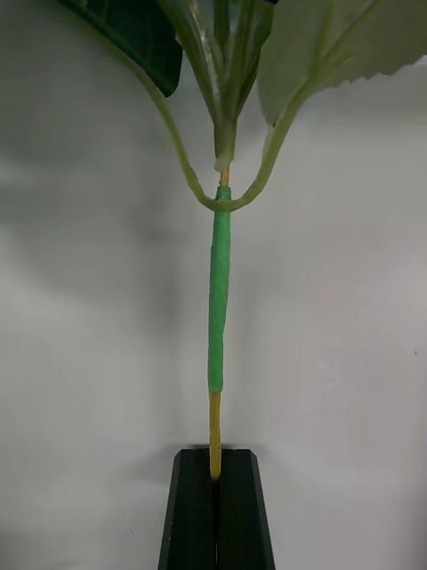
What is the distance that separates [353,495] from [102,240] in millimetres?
116

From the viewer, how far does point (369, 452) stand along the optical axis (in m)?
0.115

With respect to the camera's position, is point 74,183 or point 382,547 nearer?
point 74,183

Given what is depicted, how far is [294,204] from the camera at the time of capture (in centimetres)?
10.2

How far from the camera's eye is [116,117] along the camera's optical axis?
3.78 inches

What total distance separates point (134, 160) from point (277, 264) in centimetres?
5.1

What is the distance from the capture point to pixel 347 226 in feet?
0.341

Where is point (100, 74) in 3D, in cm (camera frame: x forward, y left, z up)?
(9.5, 2.9, 5.8)

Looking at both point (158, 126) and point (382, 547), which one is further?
point (382, 547)

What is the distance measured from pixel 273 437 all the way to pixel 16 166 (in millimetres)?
111

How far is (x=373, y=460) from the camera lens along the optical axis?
11.5 cm

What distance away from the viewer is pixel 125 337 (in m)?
0.104

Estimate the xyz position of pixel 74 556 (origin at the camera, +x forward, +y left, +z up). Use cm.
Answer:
(11.2, 4.3, -8.7)

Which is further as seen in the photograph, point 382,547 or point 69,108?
point 382,547

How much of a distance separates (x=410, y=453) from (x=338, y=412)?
0.030 metres

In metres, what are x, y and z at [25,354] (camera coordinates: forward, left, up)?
(0.103, 0.054, -0.020)

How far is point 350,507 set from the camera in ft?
0.383

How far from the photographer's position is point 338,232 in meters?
0.104

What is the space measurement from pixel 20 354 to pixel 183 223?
0.062 metres

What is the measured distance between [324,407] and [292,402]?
11mm

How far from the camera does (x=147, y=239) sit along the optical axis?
0.101 meters
